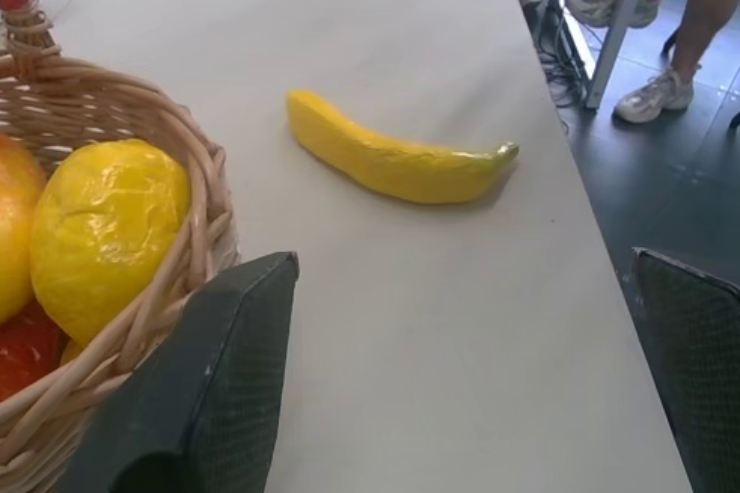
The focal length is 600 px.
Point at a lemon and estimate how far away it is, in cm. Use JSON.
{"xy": [104, 234], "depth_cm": 18.7}
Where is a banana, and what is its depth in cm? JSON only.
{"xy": [391, 157], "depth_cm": 32.4}
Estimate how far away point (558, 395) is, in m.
0.249
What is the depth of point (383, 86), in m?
0.405
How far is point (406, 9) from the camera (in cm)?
49.0
